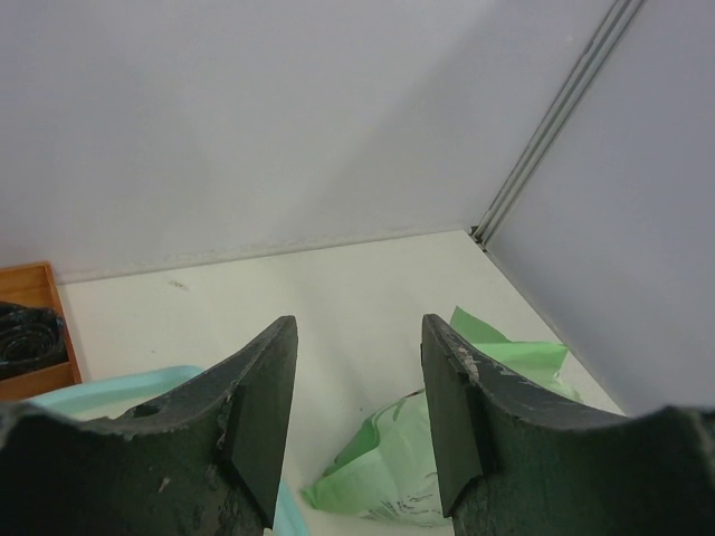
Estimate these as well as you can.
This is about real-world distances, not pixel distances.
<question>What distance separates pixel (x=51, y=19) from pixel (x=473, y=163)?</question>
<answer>~0.700 m</answer>
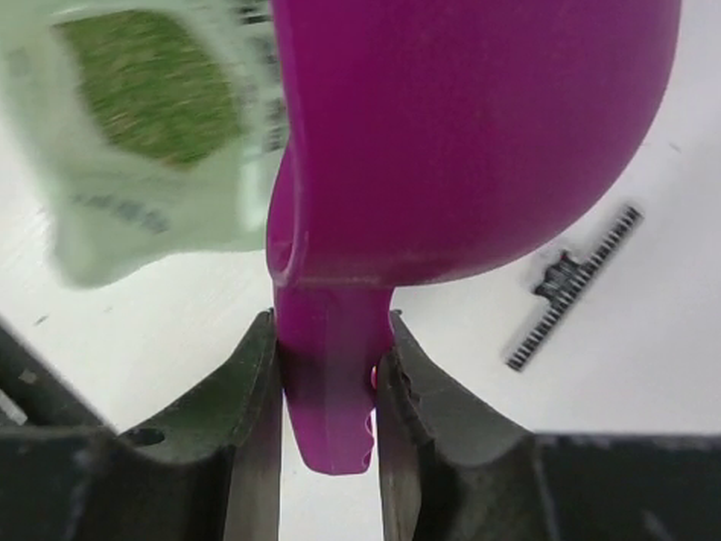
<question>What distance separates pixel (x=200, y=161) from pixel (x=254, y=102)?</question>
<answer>~0.031 m</answer>
